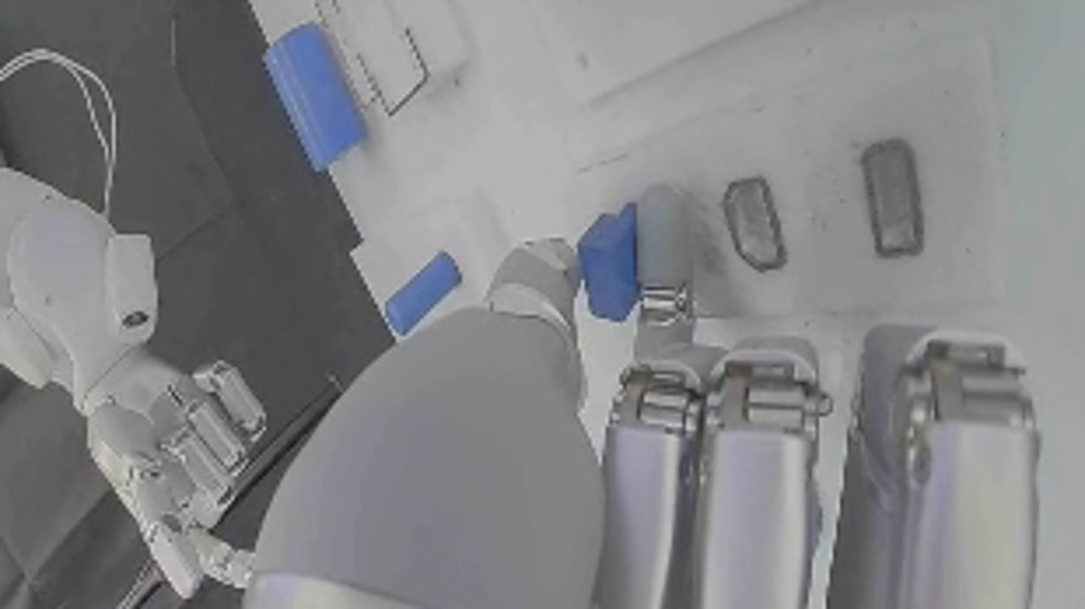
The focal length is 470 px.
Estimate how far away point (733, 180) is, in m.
0.121
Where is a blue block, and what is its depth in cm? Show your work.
Pixel: (302, 64)
Edge pixels: (287, 33), (340, 151)
Span in the image = √((340 - 287)² + (151 - 33)²) = 129 px
True span ≈ 5.9 cm
Distance = focal length · true span / span in the image = 470 · 5.9 / 129 = 21.5 cm
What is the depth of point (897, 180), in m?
0.092
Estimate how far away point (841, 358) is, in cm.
13.0
